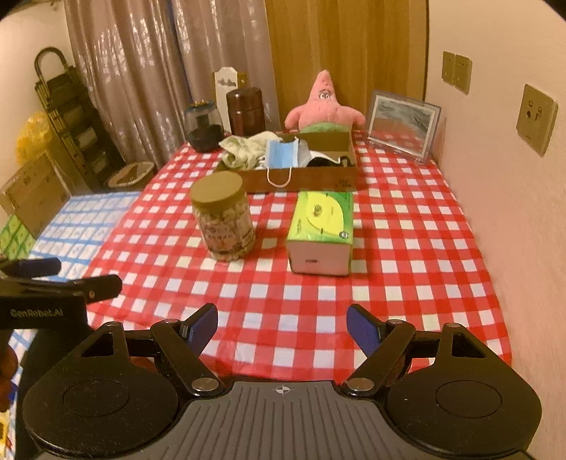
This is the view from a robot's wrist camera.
### Suppose the photo is turned upside down. Does the pink starfish plush end up nearer the bottom than the green tissue pack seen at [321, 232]?
yes

### To touch the green tissue pack, would the camera have to travel farther than the pink starfish plush is from it?
no

### If the robot must leave behind whichever item appears nearer the top of the photo, which of the green tissue pack or the pink starfish plush does it take?
the green tissue pack

### In a nearest-first ordering of the pink starfish plush and the green tissue pack by distance from the camera, would placing the green tissue pack second be wrong or correct?
wrong

